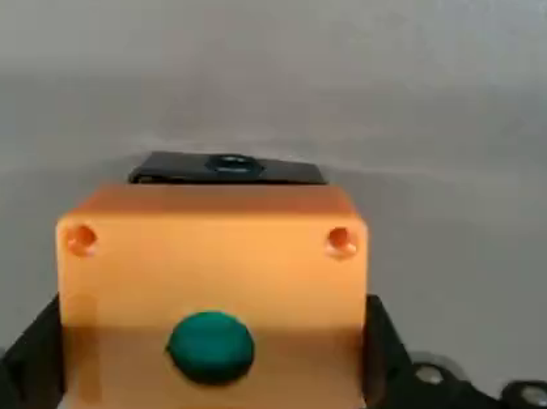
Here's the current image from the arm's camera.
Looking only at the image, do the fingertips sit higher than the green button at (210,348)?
Yes.
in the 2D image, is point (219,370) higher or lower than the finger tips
Lower.
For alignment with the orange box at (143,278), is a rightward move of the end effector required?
No.
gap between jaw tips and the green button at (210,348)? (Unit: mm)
30 mm.
